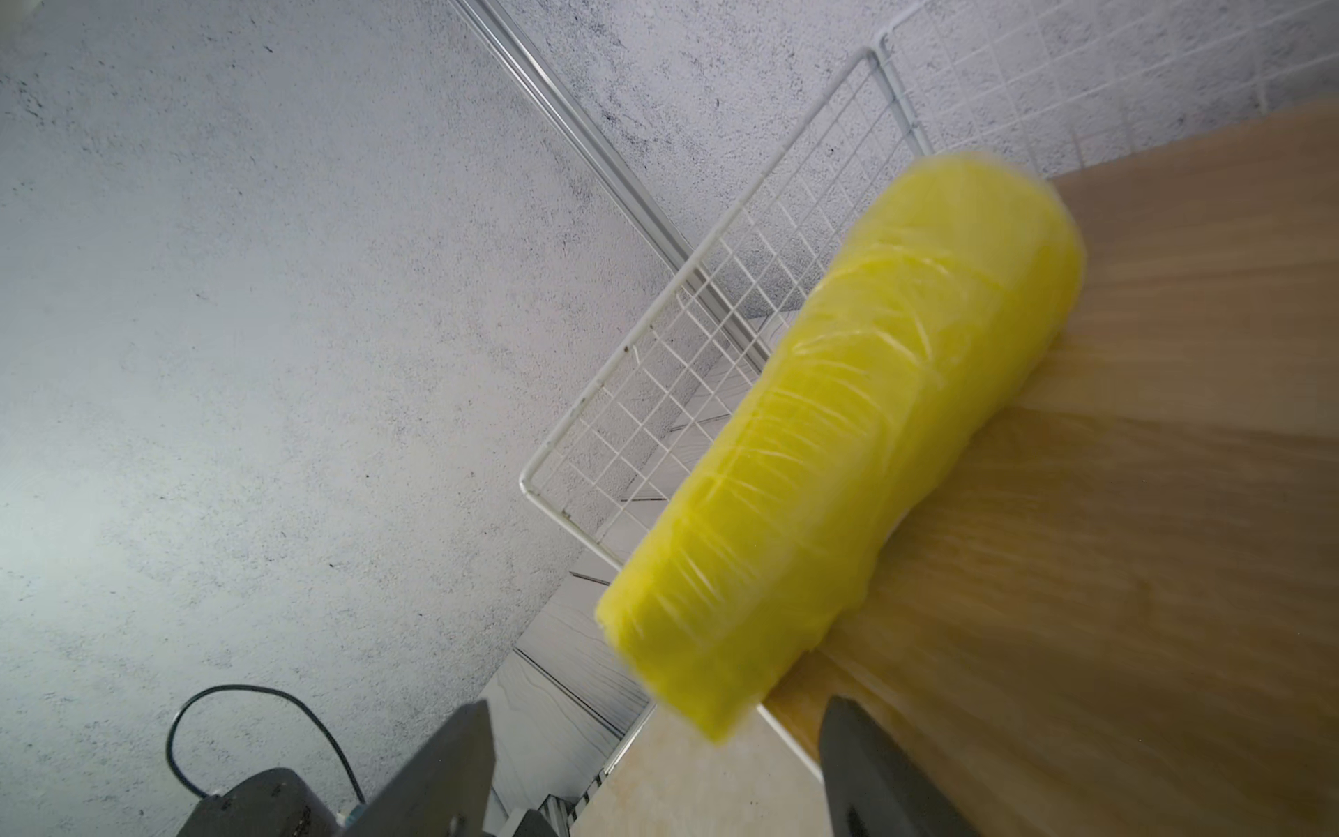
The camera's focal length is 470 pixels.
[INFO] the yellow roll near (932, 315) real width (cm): 4.6
